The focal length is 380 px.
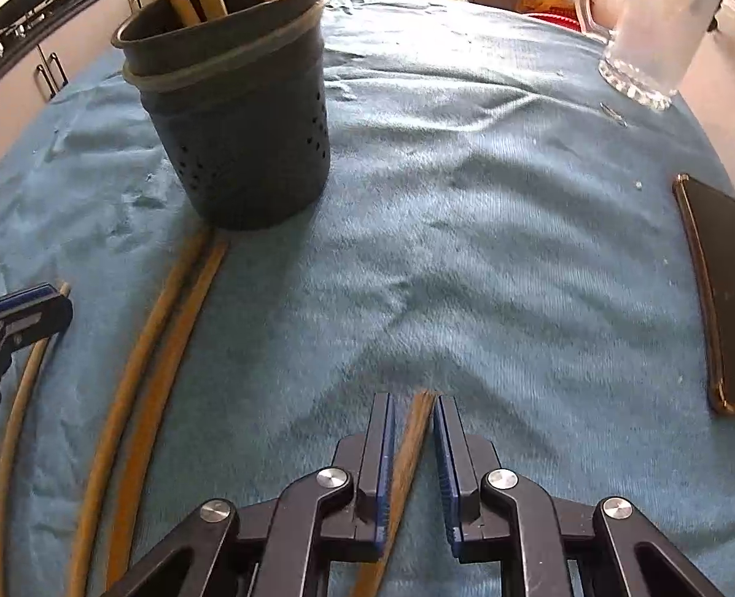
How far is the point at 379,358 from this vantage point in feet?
0.452

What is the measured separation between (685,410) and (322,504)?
0.158m

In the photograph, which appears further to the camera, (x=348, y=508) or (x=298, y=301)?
(x=298, y=301)

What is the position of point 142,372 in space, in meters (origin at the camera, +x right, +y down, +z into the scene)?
(-0.095, 0.030, 0.136)

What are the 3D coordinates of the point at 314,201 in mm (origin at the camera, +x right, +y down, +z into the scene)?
(-26, -46, 176)

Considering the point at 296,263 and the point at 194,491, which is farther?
the point at 296,263

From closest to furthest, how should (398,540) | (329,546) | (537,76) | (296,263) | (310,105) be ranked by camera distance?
(329,546) < (398,540) < (310,105) < (296,263) < (537,76)

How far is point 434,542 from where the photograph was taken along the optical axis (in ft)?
0.346

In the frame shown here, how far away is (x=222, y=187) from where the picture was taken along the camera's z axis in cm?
14.4

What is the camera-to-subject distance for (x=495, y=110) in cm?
21.0

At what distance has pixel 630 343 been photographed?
0.444 feet

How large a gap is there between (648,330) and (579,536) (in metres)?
0.124

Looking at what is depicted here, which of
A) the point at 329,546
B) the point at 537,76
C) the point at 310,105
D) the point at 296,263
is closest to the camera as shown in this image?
the point at 329,546

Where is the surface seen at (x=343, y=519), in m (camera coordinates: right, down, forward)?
(-0.006, 0.046, 0.069)

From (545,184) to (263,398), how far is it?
171 mm

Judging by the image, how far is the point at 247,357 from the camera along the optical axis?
140 mm

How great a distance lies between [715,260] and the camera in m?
0.147

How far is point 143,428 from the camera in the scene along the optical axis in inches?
4.93

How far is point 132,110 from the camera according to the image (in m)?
0.237

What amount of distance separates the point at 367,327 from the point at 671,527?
6.08 inches

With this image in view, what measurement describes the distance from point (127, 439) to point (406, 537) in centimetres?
11.5

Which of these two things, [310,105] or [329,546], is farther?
[310,105]

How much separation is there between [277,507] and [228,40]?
123 mm
